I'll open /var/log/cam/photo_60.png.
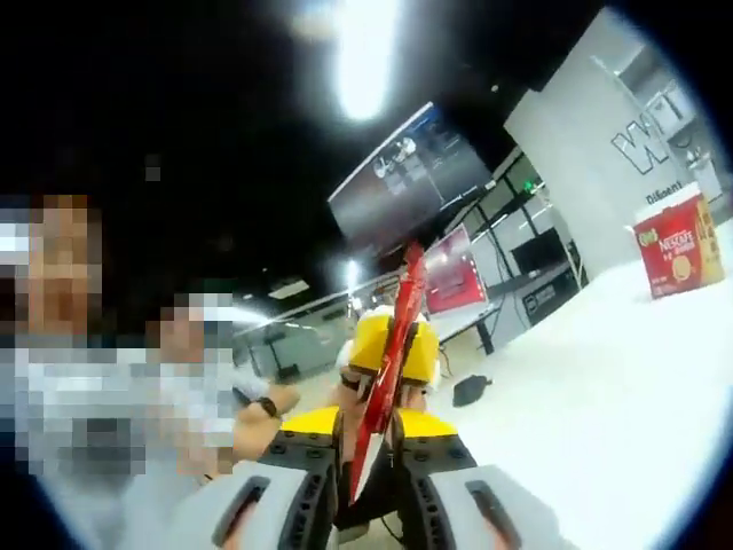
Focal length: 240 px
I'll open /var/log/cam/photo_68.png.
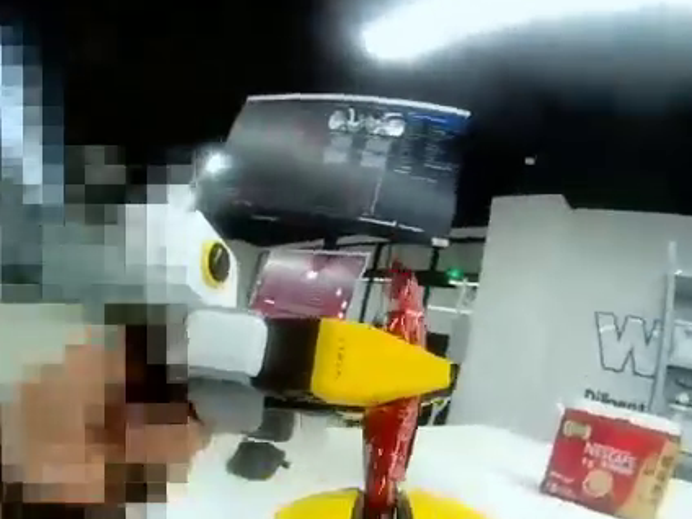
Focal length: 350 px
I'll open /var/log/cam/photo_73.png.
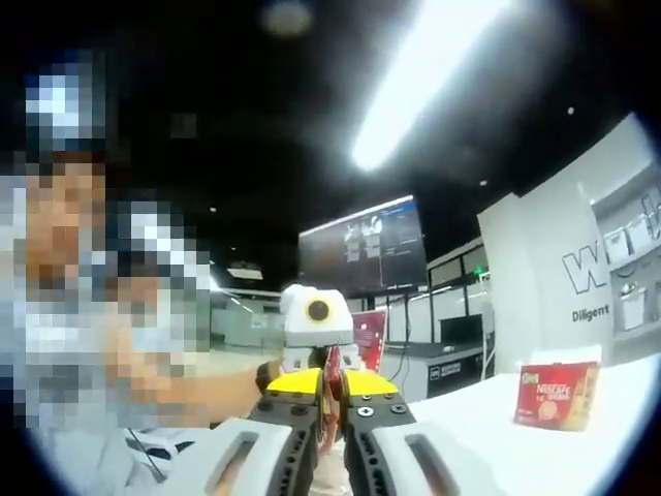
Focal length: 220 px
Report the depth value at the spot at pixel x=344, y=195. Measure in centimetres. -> about 249.0 cm
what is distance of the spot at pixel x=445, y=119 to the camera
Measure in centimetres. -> about 133.5 cm
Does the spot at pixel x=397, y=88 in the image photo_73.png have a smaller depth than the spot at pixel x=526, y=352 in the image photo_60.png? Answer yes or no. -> no
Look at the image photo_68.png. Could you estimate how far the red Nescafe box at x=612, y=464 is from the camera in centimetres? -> about 37.1 cm
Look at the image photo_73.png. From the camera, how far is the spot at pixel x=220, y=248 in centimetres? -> about 382.2 cm
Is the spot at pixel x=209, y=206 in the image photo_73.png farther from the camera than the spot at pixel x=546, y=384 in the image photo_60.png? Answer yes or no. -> yes
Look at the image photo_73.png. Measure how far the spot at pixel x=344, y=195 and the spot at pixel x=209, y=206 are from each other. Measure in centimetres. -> about 186.6 cm
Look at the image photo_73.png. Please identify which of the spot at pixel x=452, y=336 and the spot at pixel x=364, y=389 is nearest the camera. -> the spot at pixel x=364, y=389
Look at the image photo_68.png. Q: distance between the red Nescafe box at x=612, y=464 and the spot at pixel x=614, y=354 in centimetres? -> about 224.2 cm
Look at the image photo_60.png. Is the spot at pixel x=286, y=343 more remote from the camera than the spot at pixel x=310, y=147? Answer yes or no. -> yes
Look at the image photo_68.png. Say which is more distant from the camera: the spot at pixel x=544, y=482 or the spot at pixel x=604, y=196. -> the spot at pixel x=604, y=196
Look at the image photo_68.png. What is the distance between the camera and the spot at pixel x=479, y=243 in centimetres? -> about 375.7 cm
